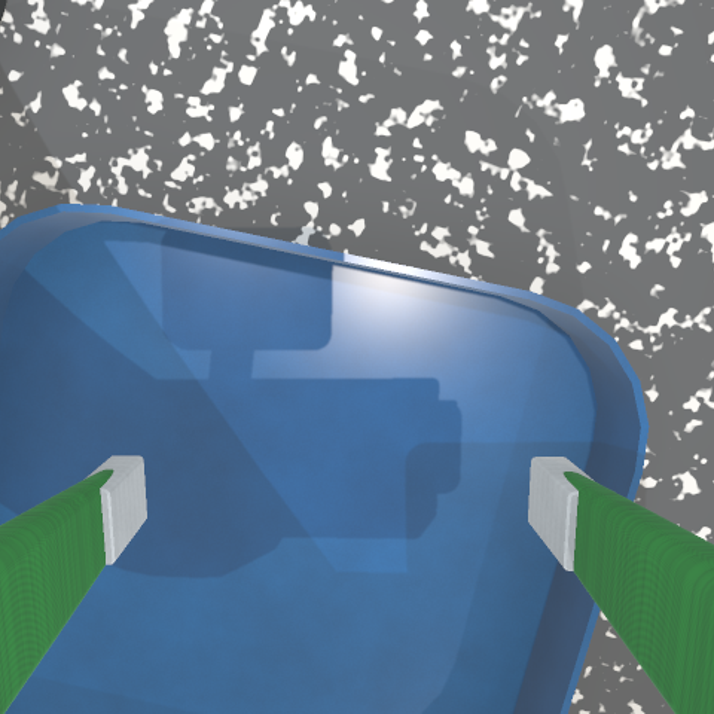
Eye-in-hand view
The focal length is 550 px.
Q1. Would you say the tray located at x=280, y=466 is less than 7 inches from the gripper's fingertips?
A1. Yep.

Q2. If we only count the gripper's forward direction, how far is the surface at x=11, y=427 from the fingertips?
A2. 92 millimetres.

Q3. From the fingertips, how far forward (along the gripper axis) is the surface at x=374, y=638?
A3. 90 millimetres.

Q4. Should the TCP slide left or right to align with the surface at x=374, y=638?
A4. Right.

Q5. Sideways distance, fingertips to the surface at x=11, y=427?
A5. Left by 142 millimetres.

